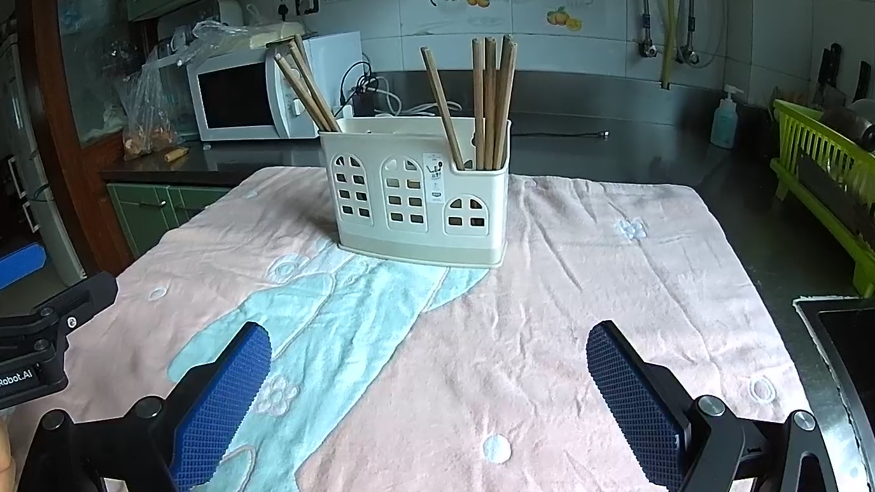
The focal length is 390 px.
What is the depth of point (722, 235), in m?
0.42
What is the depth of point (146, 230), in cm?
101.8
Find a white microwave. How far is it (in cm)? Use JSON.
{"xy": [241, 93], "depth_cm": 91.5}
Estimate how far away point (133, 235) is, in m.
1.06
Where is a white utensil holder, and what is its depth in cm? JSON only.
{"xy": [403, 203], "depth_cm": 39.8}
